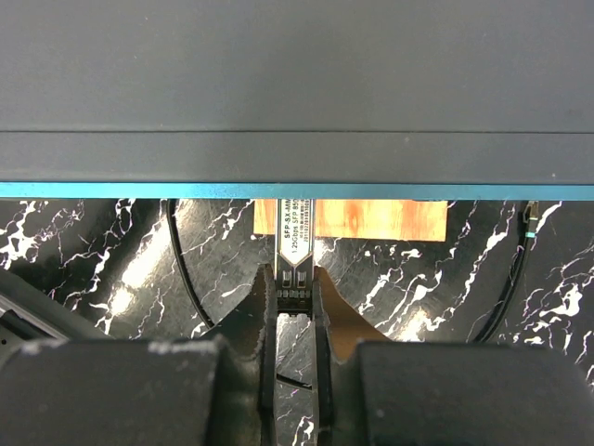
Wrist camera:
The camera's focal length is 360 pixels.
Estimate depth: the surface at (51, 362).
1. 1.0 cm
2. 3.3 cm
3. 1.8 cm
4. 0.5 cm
2. 3.3 cm

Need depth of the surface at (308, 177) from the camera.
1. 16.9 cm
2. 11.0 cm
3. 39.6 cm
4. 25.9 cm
2. 11.0 cm

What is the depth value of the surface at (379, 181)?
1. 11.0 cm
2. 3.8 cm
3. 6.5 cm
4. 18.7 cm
1. 11.0 cm

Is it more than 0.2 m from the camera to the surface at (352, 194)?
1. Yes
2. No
2. No

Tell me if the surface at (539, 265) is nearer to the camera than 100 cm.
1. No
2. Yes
2. Yes

